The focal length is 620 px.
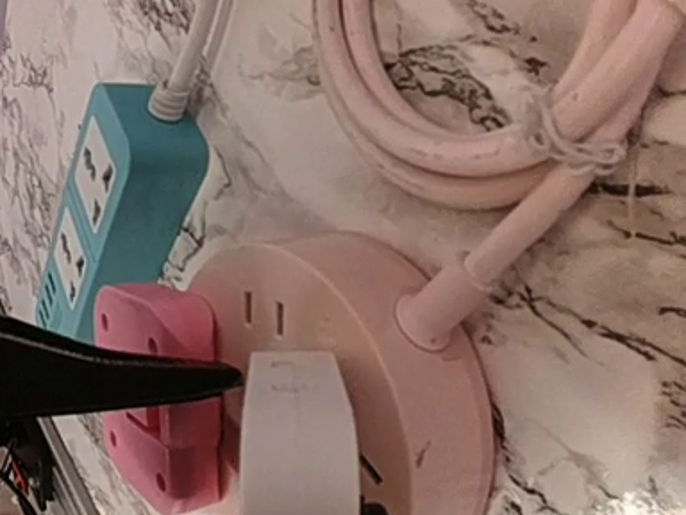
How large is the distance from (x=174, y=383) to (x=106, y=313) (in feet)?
0.218

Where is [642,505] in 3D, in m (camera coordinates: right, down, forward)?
(0.061, 0.050, 0.108)

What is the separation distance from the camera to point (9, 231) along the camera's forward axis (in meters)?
0.459

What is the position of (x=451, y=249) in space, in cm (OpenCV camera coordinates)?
(2.5, -0.2, 14.0)

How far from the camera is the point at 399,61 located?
0.146 metres

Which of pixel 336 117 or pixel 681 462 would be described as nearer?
pixel 681 462

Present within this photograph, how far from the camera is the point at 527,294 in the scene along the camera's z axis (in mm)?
126

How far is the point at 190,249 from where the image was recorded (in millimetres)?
227

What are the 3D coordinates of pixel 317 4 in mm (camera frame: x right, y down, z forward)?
(-6, -67, 154)

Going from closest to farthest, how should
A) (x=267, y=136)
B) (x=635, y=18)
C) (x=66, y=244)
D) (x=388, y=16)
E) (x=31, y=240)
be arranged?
(x=635, y=18), (x=388, y=16), (x=267, y=136), (x=66, y=244), (x=31, y=240)

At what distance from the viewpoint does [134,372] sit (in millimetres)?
118

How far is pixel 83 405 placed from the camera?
11.0cm

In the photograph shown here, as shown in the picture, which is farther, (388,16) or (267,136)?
(267,136)

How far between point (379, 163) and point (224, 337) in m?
0.061

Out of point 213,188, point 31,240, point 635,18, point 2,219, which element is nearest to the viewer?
point 635,18

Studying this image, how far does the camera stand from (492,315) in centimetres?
13.3

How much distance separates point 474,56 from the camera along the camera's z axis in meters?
0.130

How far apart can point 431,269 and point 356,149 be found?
0.127ft

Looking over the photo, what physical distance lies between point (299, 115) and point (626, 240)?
102 mm

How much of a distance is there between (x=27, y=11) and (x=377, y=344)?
41.8cm

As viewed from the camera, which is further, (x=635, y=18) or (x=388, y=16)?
(x=388, y=16)

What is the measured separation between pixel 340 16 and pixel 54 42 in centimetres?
27.8

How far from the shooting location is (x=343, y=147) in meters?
0.163
